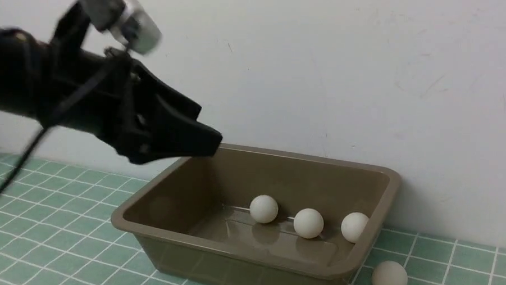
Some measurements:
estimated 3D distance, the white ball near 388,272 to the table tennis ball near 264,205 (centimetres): 20.4
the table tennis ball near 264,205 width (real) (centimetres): 3.9
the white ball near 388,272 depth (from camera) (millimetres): 573
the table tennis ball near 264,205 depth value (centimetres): 69.9
